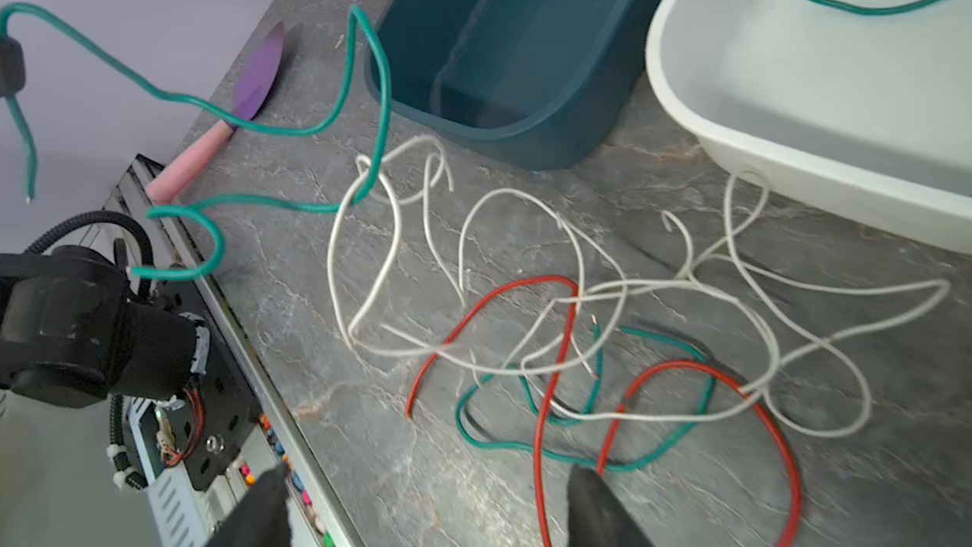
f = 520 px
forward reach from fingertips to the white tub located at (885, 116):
0.148 m.
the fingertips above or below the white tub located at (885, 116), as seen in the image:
Below.
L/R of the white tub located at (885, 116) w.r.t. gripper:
Right.
